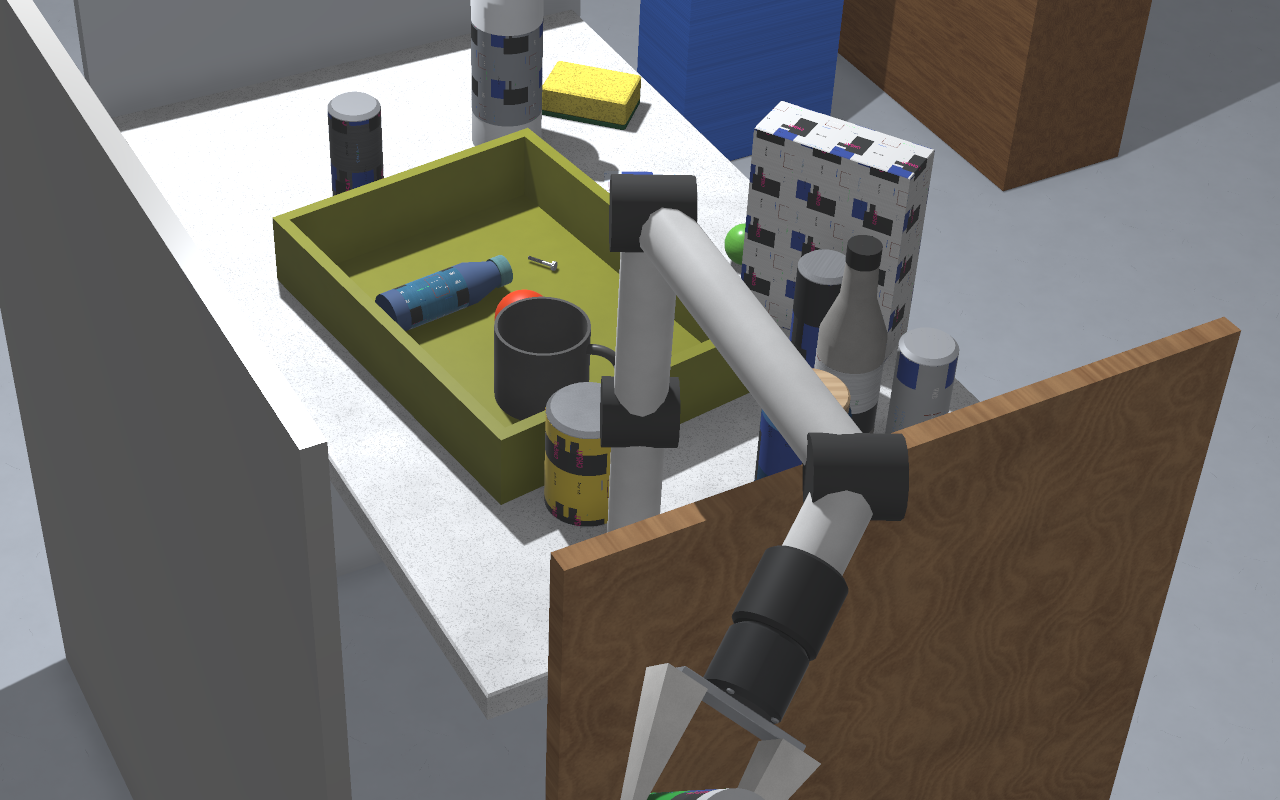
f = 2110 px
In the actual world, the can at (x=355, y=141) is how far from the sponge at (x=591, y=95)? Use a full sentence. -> The distance separating the can at (x=355, y=141) and the sponge at (x=591, y=95) is roughly 0.3 m.
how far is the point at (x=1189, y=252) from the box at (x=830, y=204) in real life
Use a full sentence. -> The actual distance between the box at (x=830, y=204) and the point at (x=1189, y=252) is close to 1.8 m.
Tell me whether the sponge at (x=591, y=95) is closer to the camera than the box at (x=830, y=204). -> no
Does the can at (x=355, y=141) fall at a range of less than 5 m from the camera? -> yes
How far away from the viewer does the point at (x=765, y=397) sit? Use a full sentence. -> Along the camera's viewing axis, the point at (x=765, y=397) is 1.4 m out.
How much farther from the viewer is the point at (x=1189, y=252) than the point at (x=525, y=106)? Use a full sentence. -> The depth of the point at (x=1189, y=252) minus the depth of the point at (x=525, y=106) comes out to 1.4 m.
